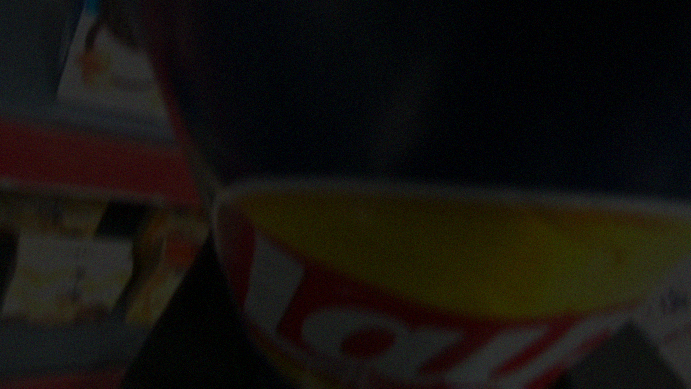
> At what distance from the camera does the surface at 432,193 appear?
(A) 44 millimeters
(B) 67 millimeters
(A)
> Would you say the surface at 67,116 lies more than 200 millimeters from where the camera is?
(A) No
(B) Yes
(B)
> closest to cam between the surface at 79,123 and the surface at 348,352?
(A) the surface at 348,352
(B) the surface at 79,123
(A)
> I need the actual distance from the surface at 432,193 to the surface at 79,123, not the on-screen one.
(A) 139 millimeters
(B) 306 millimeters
(B)
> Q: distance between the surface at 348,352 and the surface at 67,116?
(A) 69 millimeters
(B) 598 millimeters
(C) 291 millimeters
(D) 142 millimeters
(C)
